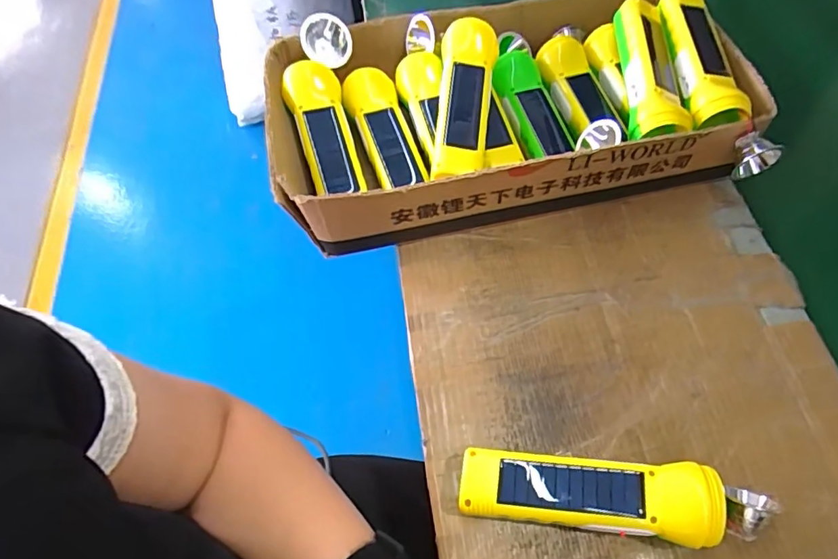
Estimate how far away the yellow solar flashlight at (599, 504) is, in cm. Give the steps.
Opposite edges: (461, 471), (773, 516)
Actual size: about 20.8 cm
Apparent size = sqrt((773 - 461)^2 + (516 - 471)^2) = 315 px
Focal length: about 500 px
Depth = focal length * actual size / apparent size = 500 * 20.8 / 315 = 33.0 cm
